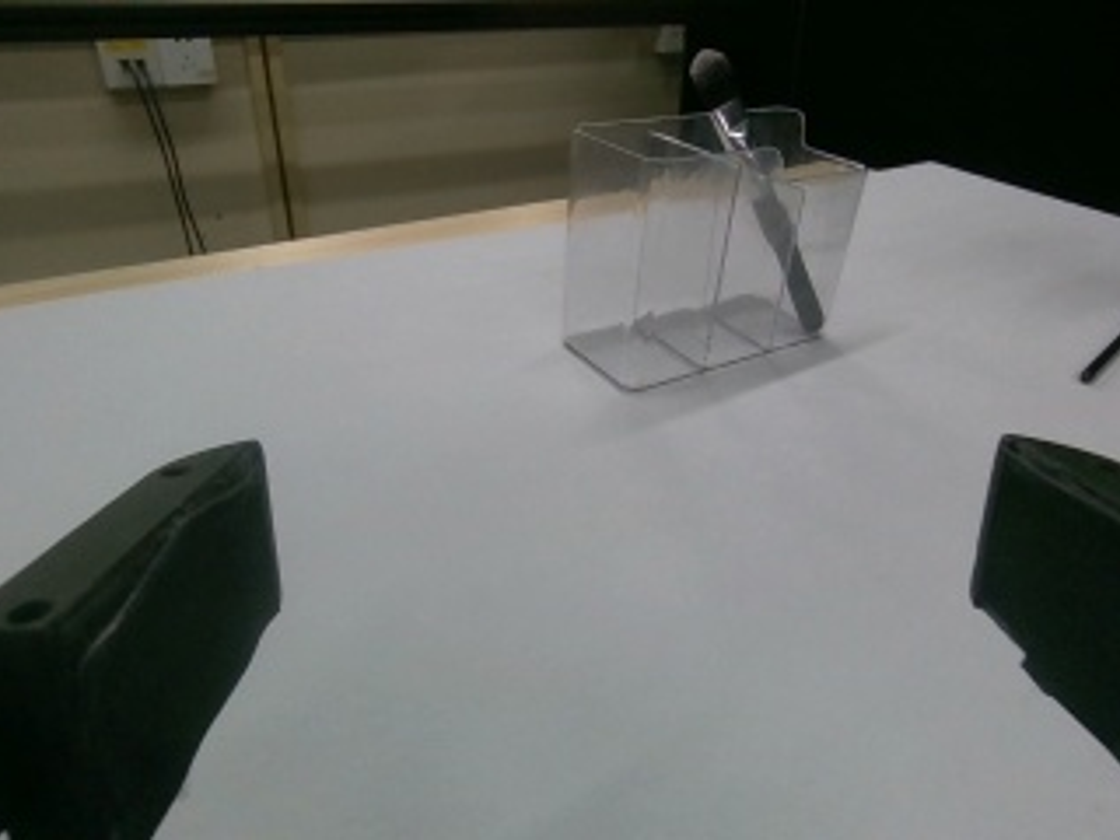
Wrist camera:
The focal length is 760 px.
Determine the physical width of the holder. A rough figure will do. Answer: 13 cm
